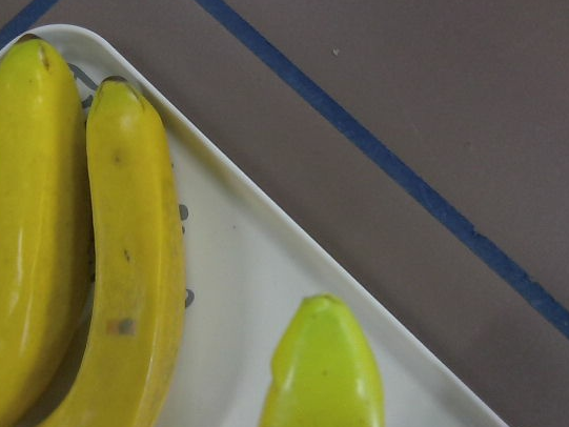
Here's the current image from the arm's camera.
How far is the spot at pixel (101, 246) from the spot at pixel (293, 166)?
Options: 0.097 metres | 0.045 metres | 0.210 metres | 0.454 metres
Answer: 0.097 metres
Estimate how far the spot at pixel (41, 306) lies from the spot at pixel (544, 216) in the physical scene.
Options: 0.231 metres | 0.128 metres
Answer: 0.231 metres
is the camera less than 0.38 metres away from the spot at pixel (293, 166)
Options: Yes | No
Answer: Yes
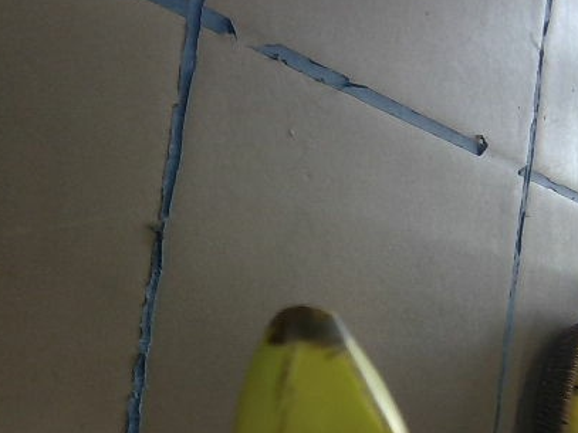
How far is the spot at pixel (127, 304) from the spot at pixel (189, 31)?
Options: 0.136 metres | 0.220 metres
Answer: 0.136 metres
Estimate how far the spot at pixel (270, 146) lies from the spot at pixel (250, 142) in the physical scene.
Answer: 0.015 metres
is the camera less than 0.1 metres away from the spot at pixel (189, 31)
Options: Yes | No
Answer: No
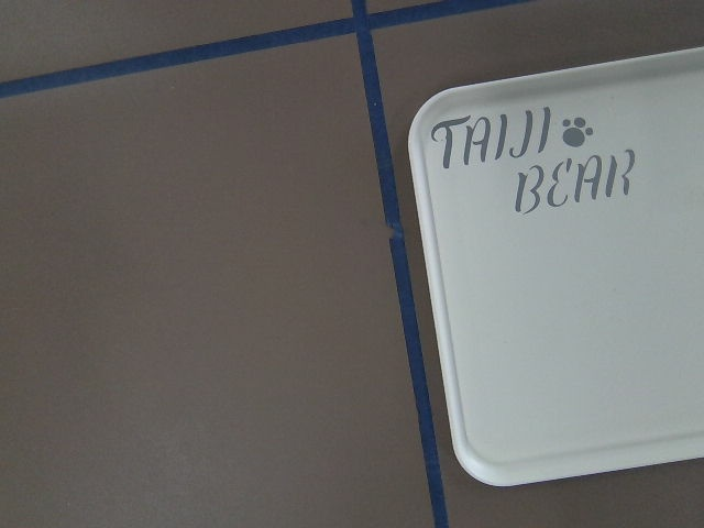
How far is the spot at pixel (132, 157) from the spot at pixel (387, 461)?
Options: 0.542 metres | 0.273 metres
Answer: 0.273 metres
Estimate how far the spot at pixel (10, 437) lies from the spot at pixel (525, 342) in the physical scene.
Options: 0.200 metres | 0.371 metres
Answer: 0.371 metres
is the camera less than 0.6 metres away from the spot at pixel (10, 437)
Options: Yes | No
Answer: Yes
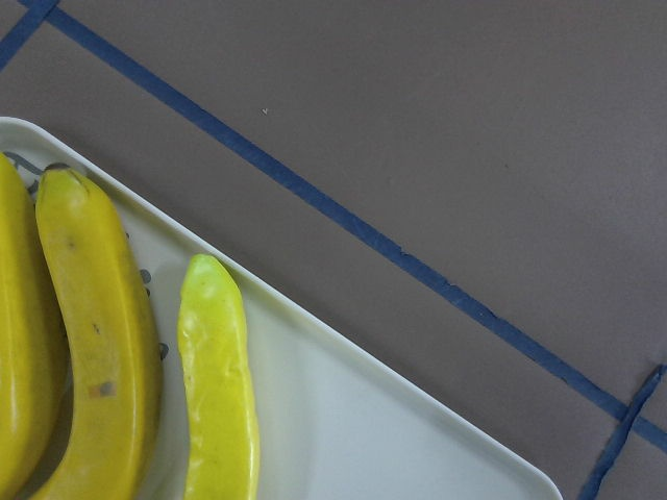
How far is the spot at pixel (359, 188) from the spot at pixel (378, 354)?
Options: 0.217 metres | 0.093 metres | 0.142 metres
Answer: 0.093 metres
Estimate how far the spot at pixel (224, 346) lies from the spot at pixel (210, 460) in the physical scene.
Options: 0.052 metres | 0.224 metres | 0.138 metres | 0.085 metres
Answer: 0.052 metres
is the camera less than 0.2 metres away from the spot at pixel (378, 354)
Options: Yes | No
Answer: No
